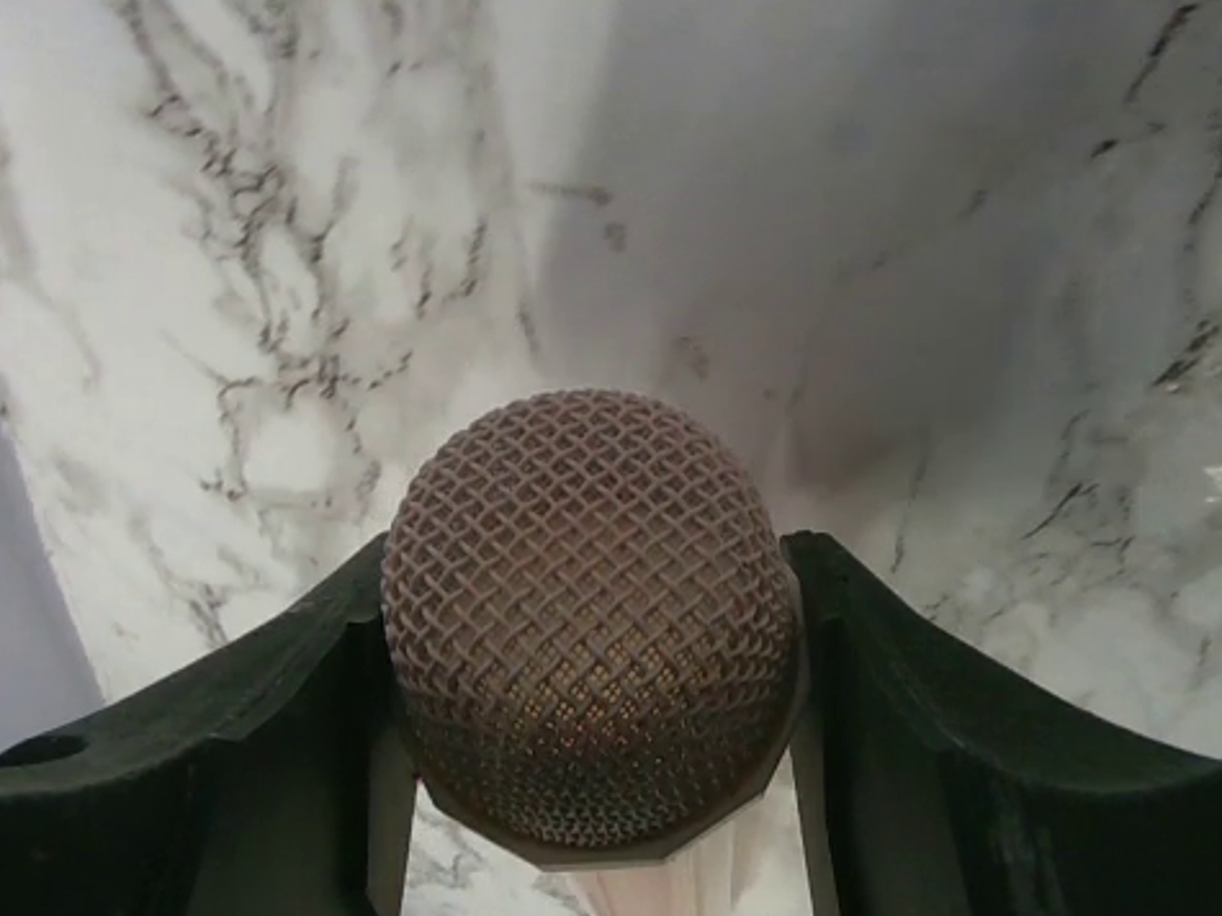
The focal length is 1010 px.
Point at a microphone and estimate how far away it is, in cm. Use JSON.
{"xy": [592, 623], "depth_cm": 10.1}
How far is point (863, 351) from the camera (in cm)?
13.6
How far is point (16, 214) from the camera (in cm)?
21.9
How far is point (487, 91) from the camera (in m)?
0.137
